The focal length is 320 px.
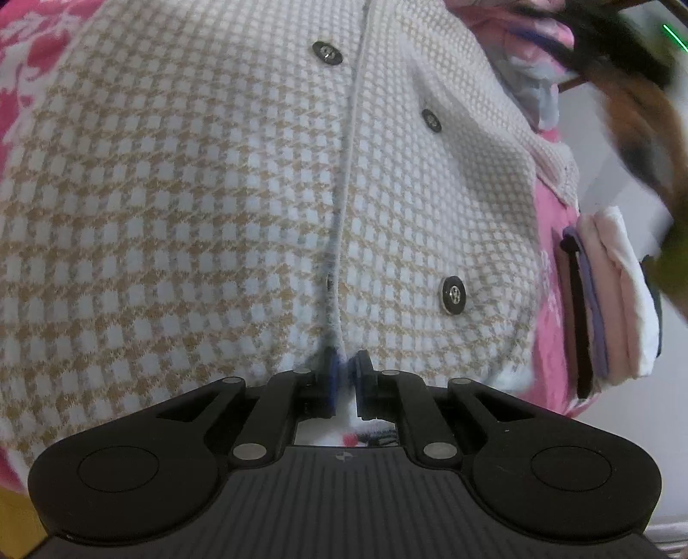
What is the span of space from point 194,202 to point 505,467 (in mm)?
141

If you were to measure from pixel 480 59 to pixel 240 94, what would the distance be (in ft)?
1.35

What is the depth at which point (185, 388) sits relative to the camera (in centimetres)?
10.7

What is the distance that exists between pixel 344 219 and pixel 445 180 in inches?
5.07

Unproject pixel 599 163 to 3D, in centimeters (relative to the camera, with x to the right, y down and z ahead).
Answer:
(114.2, -54.8, 103.1)

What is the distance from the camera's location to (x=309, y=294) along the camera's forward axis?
0.15 meters

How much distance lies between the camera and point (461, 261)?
238 mm

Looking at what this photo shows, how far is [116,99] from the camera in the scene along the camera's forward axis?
10.2 centimetres

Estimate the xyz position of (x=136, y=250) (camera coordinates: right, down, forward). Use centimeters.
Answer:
(-8.2, -1.4, 10.5)

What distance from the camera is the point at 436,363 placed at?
0.19m

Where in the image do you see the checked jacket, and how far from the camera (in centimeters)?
(215,194), 13.1 centimeters

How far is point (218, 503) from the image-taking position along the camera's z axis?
44mm

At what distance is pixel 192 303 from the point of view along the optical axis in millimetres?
117

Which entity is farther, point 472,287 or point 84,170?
point 472,287

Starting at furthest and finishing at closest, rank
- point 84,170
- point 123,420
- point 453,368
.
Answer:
1. point 453,368
2. point 84,170
3. point 123,420

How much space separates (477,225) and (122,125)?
26.5 cm

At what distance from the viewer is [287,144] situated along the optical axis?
16.1 centimetres

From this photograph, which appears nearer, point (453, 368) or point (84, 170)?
point (84, 170)
